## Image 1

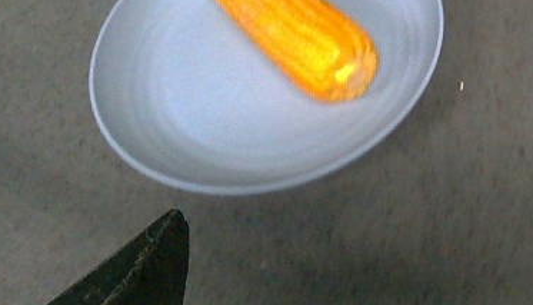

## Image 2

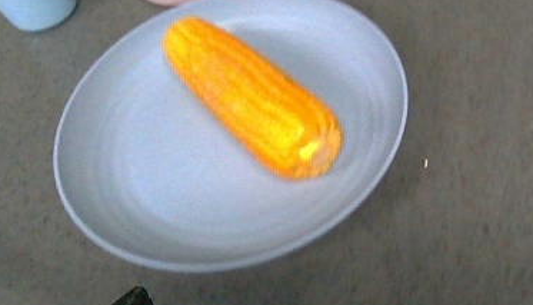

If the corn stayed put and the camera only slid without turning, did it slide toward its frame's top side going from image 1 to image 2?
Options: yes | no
yes
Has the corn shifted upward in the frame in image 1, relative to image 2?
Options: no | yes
yes
